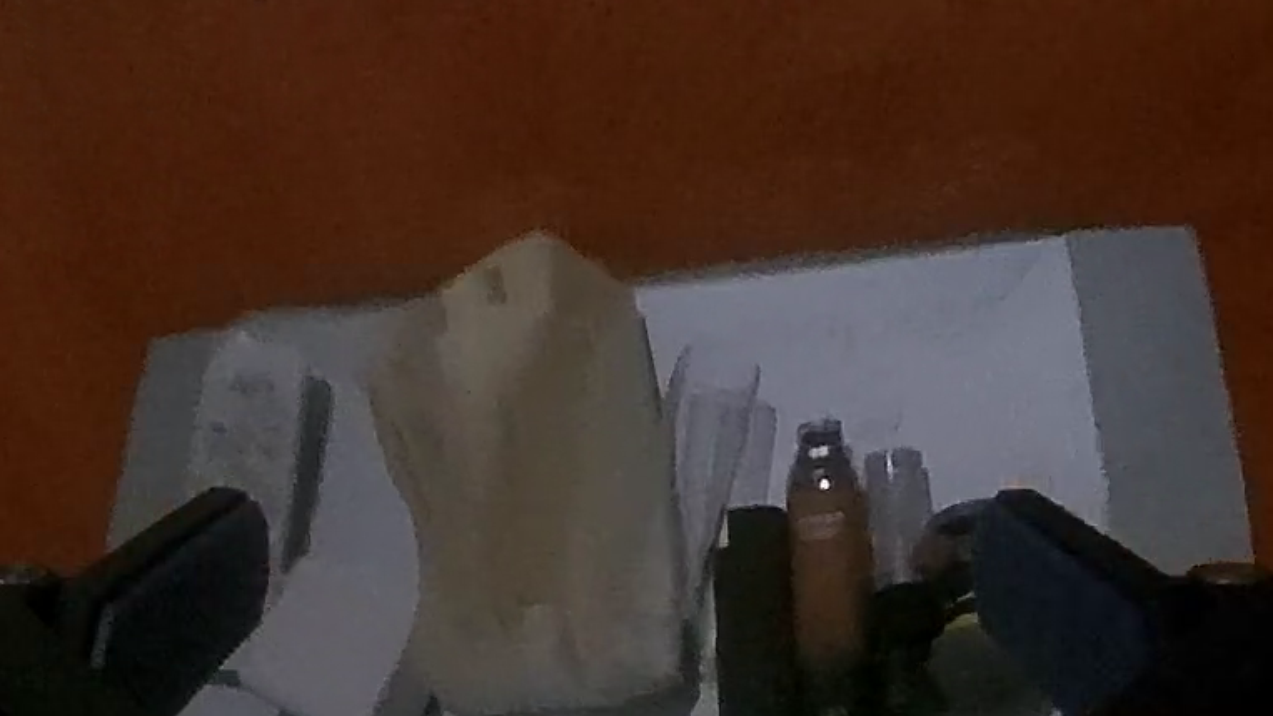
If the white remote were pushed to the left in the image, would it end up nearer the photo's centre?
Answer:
no
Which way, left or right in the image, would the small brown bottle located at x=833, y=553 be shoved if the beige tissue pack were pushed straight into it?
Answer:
right
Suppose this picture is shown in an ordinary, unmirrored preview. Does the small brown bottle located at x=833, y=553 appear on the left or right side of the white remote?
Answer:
right
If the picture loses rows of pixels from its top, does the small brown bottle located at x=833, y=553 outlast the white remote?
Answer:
yes
